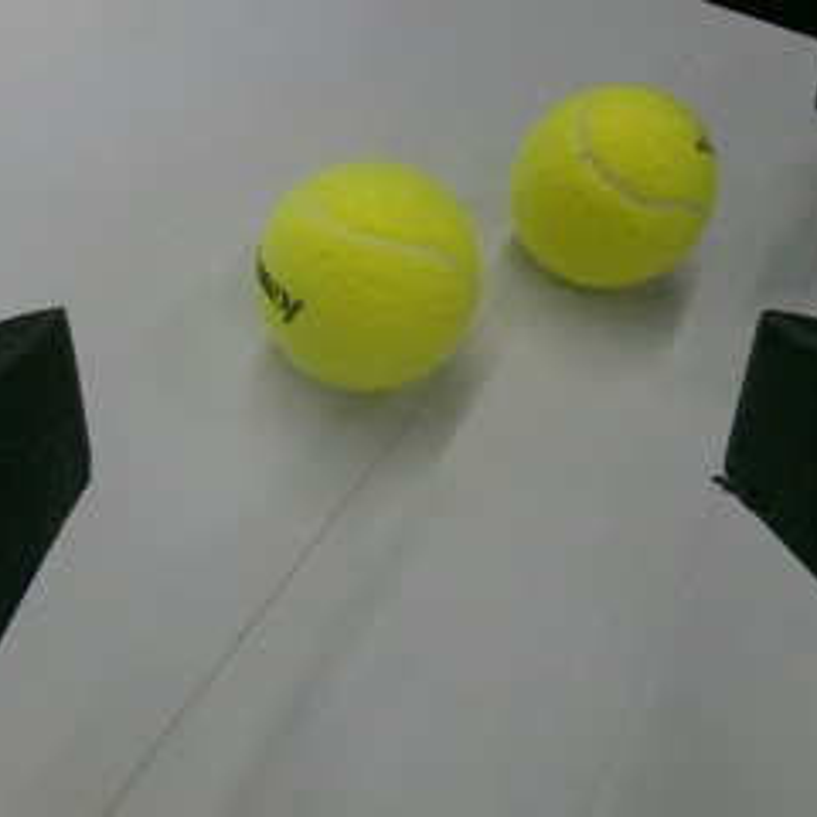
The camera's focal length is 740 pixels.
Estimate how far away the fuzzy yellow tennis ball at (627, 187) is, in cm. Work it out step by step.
Actual size ≈ 6.3 cm
Endpoints: (512, 187), (716, 187)
Apparent size = 716 − 512 = 204 px
Depth = focal length × actual size / apparent size = 740 × 6.3 / 204 = 22.9 cm
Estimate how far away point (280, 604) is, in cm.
19.5
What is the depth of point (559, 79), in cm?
35.4
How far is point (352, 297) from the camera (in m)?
0.191
